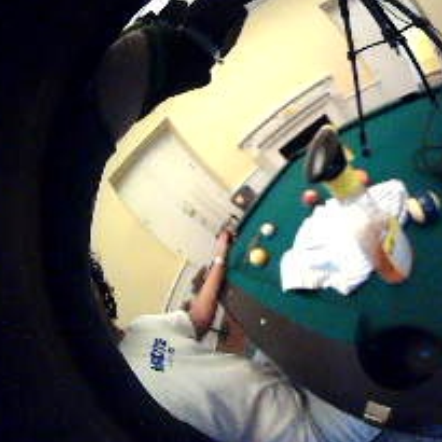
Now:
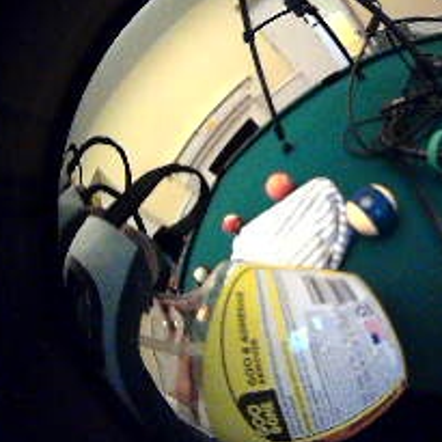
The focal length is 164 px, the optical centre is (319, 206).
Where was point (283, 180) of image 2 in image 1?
[362, 175]
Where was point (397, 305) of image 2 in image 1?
[425, 264]
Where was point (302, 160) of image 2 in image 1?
[379, 165]
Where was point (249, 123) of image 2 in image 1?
[323, 119]
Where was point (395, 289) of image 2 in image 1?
[426, 256]
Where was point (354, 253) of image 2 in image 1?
[406, 231]
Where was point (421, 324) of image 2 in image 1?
[437, 278]
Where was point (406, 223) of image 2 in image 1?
[441, 219]
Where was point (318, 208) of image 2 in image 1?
[391, 198]
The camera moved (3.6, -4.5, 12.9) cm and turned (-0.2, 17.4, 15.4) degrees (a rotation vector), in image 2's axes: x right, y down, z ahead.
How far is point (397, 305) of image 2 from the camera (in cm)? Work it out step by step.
Same point in image 1: (425, 264)
Lens distortion: too large to triangulate
Depth by eye ≈ 13.6 cm
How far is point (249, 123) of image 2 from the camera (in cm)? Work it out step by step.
Same point in image 1: (323, 119)
Lens distortion: too large to triangulate
Depth by eye ≈ 227.7 cm
